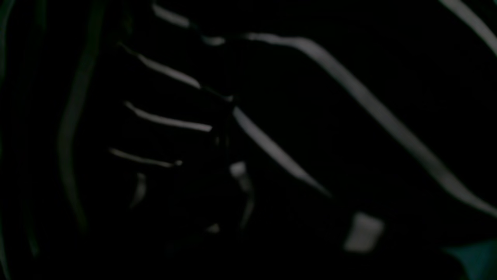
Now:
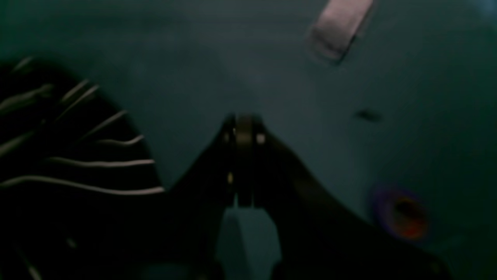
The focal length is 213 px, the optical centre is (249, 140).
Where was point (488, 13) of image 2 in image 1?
out of view
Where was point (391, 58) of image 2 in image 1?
out of view
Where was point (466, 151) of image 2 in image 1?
out of view
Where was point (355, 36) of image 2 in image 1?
out of view
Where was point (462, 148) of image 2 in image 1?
out of view
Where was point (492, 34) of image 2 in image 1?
out of view
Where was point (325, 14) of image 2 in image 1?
out of view
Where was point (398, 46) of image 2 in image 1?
out of view
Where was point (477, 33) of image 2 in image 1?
out of view
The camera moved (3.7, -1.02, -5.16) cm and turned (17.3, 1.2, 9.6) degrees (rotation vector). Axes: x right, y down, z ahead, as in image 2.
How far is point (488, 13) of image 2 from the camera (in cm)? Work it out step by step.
Same point in image 1: out of view, so can't triangulate
Depth by eye ≈ 36.0 cm
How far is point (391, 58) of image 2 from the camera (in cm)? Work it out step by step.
Same point in image 1: out of view, so can't triangulate
Depth by eye ≈ 28.0 cm
